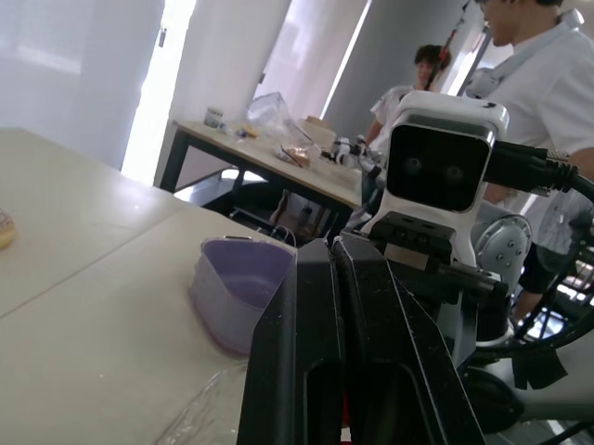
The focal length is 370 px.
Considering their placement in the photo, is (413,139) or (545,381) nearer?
(413,139)

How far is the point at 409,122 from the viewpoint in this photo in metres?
0.150

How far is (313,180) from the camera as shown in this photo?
1.324 meters

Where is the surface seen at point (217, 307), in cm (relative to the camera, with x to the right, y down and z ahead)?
(-8.5, 9.0, 38.9)

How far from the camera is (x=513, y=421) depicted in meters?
0.277

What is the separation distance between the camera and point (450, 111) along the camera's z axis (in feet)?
0.493

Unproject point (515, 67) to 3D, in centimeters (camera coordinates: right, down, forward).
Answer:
(55.2, -39.5, 91.3)

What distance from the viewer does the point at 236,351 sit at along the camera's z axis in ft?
1.306

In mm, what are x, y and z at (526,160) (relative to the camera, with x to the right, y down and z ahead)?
(91, -25, 143)

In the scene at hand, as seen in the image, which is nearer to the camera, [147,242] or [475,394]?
[475,394]

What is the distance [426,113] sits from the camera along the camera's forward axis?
0.151 metres

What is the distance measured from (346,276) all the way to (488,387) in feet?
0.874

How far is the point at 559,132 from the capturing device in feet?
2.770

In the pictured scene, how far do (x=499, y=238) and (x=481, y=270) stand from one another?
11.0 centimetres

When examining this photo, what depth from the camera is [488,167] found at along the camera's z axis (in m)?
0.151

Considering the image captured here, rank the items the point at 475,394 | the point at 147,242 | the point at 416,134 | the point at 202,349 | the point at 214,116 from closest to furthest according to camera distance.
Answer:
the point at 416,134, the point at 475,394, the point at 202,349, the point at 147,242, the point at 214,116

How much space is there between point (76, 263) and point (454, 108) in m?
0.441

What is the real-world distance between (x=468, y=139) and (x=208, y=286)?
12.81 inches

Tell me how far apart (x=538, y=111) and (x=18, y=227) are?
105.7 cm

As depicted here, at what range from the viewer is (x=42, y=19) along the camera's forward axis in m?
0.823

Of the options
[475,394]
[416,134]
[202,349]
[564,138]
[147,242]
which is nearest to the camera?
[416,134]

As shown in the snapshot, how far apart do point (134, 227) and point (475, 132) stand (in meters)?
0.524

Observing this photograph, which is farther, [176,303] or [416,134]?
[176,303]
